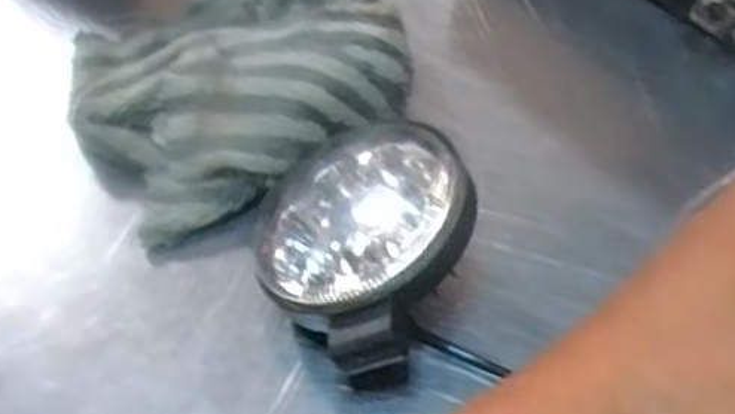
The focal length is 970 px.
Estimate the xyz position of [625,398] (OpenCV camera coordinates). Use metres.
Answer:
(0.054, 0.040, 0.204)

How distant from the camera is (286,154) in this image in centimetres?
35.8

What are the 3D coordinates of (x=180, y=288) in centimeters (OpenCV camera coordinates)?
(-6.9, 3.0, 35.8)

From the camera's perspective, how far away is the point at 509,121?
0.409 metres

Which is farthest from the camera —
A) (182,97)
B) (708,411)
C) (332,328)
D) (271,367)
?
(182,97)

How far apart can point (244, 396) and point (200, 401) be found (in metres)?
0.015

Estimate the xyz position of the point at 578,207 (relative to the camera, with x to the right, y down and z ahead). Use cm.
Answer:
(8.4, 0.0, 38.6)

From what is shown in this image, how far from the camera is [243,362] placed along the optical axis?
339 millimetres

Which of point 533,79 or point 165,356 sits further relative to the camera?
point 533,79

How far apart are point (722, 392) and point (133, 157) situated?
25.5cm

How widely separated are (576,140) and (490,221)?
0.198ft

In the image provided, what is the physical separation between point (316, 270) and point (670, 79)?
197mm

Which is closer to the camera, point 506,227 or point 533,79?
point 506,227

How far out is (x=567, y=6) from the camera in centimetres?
45.3

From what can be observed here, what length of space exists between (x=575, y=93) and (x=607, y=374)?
0.233 meters

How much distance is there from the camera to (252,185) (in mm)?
362

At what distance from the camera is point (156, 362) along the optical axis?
1.110ft

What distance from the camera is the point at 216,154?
0.362m

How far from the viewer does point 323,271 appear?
0.321 m

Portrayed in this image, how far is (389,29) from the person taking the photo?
38.6 centimetres

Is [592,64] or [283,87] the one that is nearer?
[283,87]

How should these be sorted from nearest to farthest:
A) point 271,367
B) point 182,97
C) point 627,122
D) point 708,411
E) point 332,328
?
point 708,411, point 332,328, point 271,367, point 182,97, point 627,122

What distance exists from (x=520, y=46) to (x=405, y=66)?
0.262 ft
